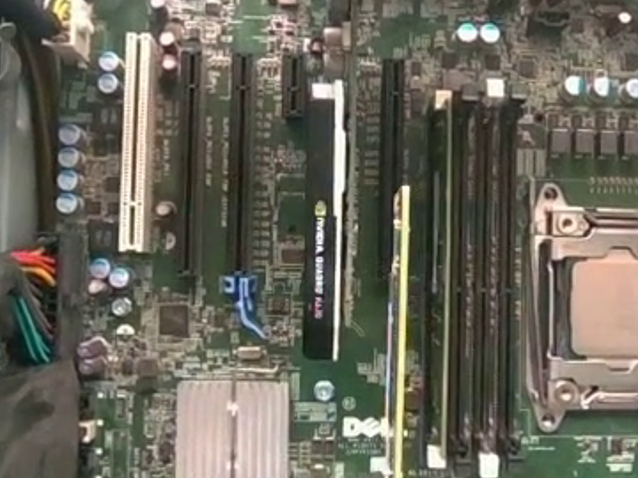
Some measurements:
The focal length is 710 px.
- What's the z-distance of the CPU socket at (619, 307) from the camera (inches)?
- 11.2 inches
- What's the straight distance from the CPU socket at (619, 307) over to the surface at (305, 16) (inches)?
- 7.0 inches
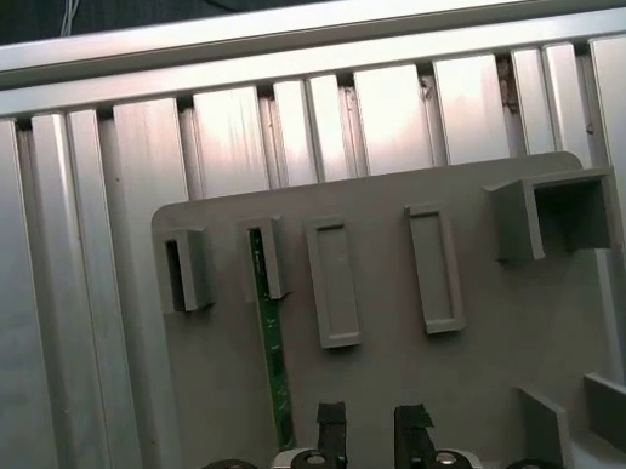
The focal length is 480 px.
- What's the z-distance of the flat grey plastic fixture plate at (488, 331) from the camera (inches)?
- 8.7 inches
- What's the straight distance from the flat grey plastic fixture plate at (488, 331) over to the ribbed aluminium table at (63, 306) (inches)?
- 8.0 inches
